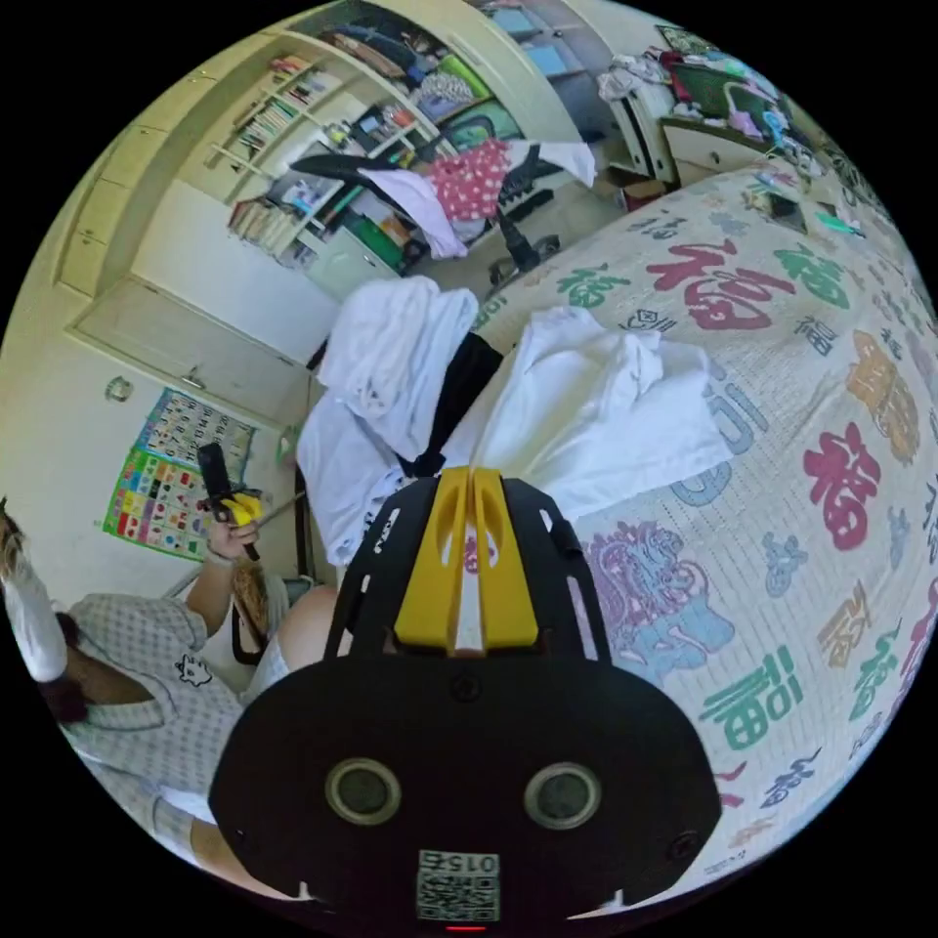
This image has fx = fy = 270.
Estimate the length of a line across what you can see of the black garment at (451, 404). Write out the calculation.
True size: about 18.4 cm
Edges: (411, 477), (486, 343)
Size in the image = sqrt((486 - 411)^2 + (477 - 343)^2) = 154 px
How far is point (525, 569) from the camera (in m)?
0.075
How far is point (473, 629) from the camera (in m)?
0.285
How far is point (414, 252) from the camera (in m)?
1.689
